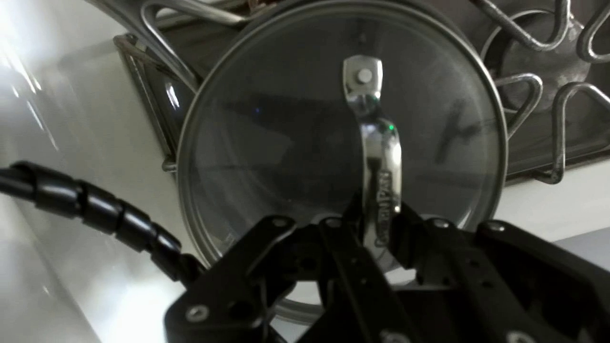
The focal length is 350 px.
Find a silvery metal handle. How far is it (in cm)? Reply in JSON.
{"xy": [363, 69], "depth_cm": 16.1}
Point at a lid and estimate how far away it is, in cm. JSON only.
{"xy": [269, 155], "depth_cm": 18.8}
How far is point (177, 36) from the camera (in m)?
0.281
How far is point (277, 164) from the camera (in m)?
0.190
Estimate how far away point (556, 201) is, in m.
0.357
